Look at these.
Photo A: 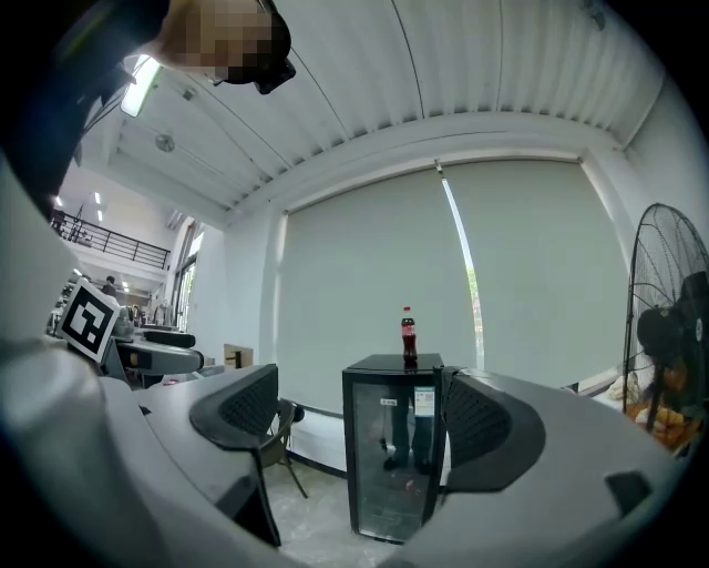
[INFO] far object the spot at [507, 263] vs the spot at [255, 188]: the spot at [255, 188]
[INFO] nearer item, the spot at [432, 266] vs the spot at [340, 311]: the spot at [432, 266]
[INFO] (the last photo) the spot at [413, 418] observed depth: 451 millimetres
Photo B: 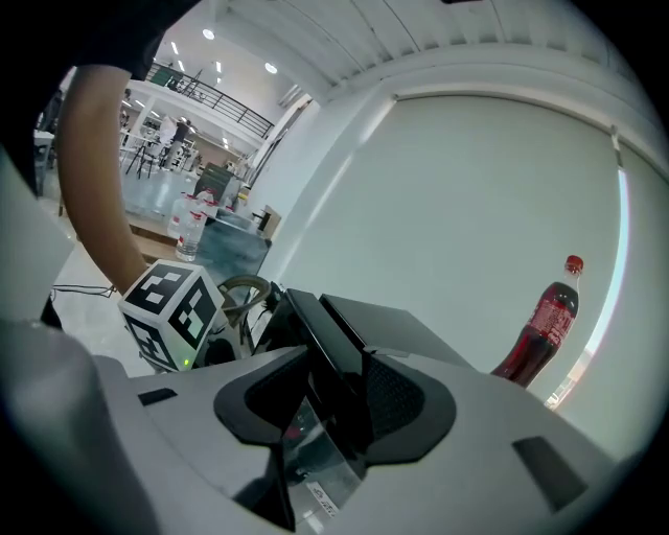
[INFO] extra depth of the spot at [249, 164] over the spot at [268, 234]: 3154 millimetres
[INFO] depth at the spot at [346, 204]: 1037 millimetres
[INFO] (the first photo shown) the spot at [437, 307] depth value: 1043 millimetres
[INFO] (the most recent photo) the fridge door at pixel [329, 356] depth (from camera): 108 millimetres
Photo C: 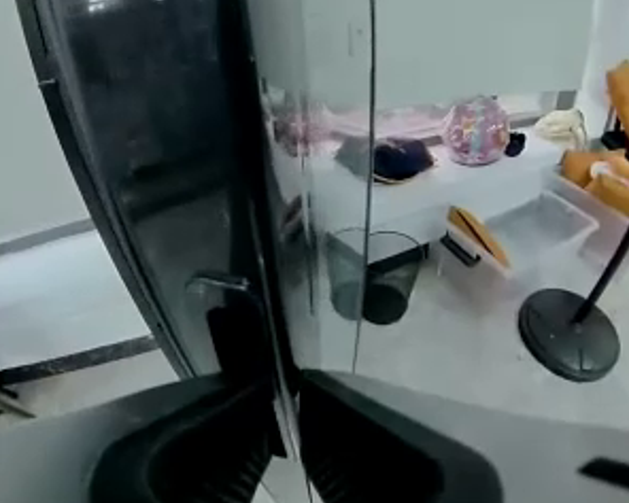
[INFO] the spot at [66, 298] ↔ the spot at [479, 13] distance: 1733 millimetres
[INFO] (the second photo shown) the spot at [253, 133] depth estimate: 4535 millimetres
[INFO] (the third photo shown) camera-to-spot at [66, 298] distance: 767 millimetres
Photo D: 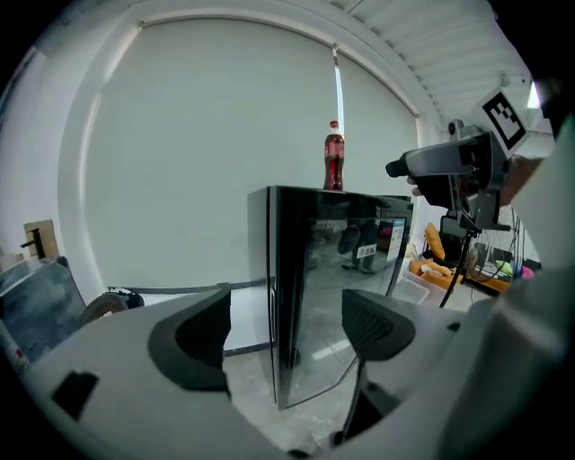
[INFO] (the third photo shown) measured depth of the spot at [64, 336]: 835 millimetres
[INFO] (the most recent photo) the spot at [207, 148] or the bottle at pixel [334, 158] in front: the bottle at pixel [334, 158]
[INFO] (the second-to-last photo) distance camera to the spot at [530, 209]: 1421 millimetres
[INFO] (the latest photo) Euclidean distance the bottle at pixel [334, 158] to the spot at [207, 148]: 616 millimetres
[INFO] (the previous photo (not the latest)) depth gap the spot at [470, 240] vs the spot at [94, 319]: 174 millimetres
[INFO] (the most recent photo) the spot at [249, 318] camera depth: 677 millimetres
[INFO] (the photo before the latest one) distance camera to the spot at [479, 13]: 977 millimetres
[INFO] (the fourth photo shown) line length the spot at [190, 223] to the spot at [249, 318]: 622 millimetres
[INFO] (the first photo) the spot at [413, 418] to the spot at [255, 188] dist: 2566 millimetres
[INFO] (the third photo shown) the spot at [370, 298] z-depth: 1104 millimetres
